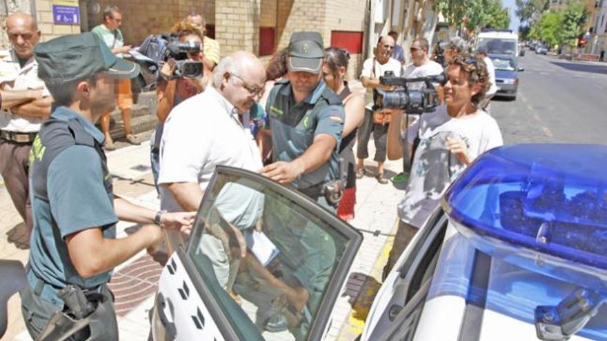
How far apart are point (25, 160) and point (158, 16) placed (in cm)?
794

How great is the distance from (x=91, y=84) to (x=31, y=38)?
2.24m

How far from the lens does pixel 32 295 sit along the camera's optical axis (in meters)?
1.84

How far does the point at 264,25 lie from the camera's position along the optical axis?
13.2 meters

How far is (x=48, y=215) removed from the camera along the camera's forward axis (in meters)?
1.73

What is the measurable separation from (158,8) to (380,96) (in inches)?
357

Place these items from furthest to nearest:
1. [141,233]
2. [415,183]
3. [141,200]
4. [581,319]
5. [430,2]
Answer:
[430,2] → [141,200] → [415,183] → [141,233] → [581,319]

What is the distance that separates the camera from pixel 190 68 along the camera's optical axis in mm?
3559

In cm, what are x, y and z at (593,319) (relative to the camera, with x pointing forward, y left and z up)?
(121, -75, -39)

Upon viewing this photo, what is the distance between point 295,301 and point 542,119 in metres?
12.8

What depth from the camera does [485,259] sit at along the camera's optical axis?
147 centimetres

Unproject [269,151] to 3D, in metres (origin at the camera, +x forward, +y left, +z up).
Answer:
(3.27, 0.24, 0.13)

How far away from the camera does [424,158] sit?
2711 millimetres

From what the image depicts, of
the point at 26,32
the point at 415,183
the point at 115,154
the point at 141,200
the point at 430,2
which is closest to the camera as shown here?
the point at 415,183

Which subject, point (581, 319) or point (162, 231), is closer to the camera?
point (581, 319)

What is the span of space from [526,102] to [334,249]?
53.8 ft

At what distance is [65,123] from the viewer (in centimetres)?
169

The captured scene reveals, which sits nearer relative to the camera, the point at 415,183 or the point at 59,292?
the point at 59,292

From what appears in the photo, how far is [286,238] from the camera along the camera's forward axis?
1.62 m

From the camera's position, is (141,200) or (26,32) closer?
(26,32)

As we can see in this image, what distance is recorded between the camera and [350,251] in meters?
1.33

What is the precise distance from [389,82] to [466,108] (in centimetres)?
50

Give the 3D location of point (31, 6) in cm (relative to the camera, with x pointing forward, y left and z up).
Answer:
(557, 324, 195)
